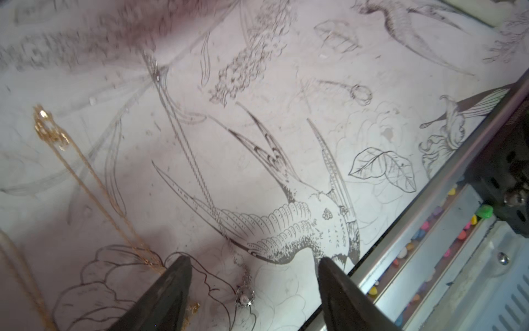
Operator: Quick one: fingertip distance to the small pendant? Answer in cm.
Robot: 5.5 cm
